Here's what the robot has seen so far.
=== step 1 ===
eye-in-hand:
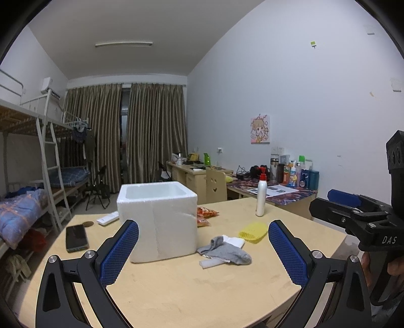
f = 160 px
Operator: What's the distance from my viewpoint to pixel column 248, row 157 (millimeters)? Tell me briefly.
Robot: Pixel column 248, row 157 sits 1775 mm from the camera.
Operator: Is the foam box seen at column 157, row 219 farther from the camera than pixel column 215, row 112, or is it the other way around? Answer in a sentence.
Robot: Between the foam box seen at column 157, row 219 and pixel column 215, row 112, the object deeper in the scene is pixel column 215, row 112.
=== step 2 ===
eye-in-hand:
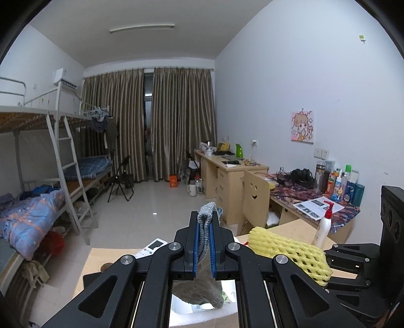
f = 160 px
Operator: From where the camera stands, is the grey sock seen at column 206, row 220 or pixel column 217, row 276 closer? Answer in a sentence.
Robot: Out of the grey sock seen at column 206, row 220 and pixel column 217, row 276, closest to the camera is pixel column 217, row 276.
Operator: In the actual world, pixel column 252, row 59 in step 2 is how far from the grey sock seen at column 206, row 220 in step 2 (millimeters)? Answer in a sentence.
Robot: Taking depth into account, pixel column 252, row 59 in step 2 and the grey sock seen at column 206, row 220 in step 2 are 2501 mm apart.
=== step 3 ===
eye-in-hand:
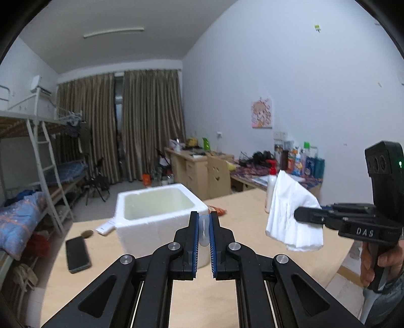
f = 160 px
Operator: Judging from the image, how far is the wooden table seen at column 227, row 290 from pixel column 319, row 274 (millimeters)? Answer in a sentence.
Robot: distance from the wooden table seen at column 227, row 290 to pixel column 319, row 274 is roughly 224 mm
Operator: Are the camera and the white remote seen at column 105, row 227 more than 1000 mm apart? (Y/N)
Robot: N
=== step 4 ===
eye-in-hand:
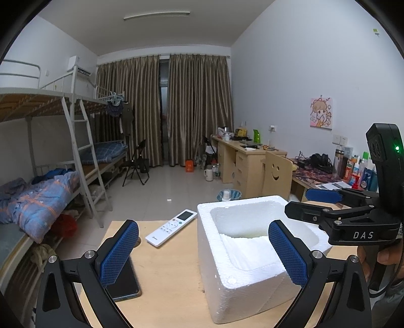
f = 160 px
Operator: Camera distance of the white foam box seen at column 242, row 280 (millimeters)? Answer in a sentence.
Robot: By my estimate, the white foam box seen at column 242, row 280 is 125 mm from the camera.
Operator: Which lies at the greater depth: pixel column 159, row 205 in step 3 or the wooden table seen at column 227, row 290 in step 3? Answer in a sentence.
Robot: Of pixel column 159, row 205 in step 3 and the wooden table seen at column 227, row 290 in step 3, the more remote from the camera is pixel column 159, row 205 in step 3.
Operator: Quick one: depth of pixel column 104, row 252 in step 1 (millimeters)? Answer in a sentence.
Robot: The estimated depth of pixel column 104, row 252 in step 1 from the camera is 65 mm.
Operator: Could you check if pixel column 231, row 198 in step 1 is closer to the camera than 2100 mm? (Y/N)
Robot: Y
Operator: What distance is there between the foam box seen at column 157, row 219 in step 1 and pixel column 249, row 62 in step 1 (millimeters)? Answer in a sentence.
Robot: From the foam box seen at column 157, row 219 in step 1 to pixel column 249, row 62 in step 1 it is 2035 mm.
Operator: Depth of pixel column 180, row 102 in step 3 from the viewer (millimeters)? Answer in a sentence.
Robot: From where the picture was taken, pixel column 180, row 102 in step 3 is about 3461 mm away.
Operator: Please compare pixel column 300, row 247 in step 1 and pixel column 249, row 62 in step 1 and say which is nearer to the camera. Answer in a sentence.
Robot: The nearer to the camera, of pixel column 300, row 247 in step 1 and pixel column 249, row 62 in step 1, is pixel column 300, row 247 in step 1.
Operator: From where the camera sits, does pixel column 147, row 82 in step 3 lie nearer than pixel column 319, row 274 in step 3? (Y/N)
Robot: N
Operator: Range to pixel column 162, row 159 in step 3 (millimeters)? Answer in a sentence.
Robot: Pixel column 162, row 159 in step 3 lies at roughly 3032 mm from the camera.
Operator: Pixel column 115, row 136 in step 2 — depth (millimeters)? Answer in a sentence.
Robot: The range from the camera to pixel column 115, row 136 in step 2 is 2939 mm.
